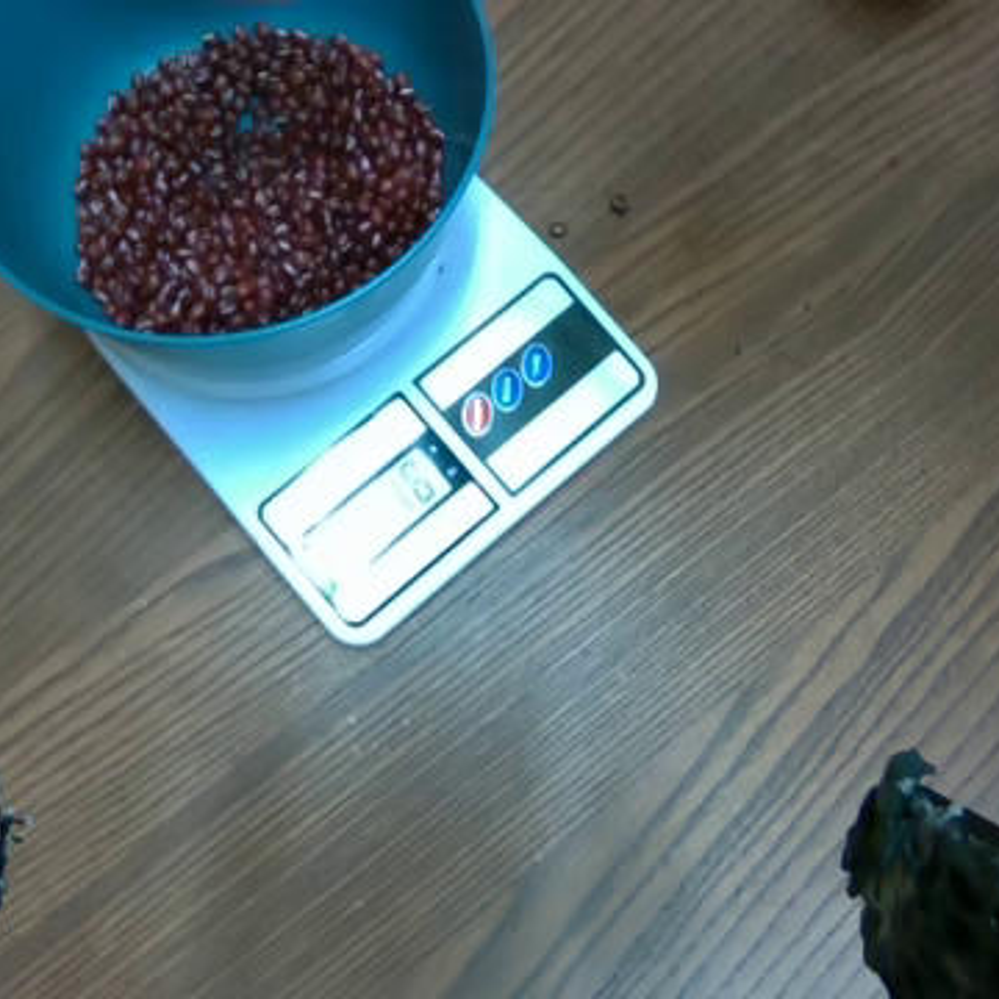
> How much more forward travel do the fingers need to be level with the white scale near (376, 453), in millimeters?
230 millimeters
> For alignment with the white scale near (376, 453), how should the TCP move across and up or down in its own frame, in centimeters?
2.3 centimeters to the left, 5.6 centimeters down
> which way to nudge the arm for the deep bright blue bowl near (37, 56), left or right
left
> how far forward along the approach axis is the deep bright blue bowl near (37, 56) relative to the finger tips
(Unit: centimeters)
26.3 centimeters
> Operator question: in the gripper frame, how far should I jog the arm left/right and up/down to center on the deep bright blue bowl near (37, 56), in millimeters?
134 millimeters to the left, 74 millimeters up
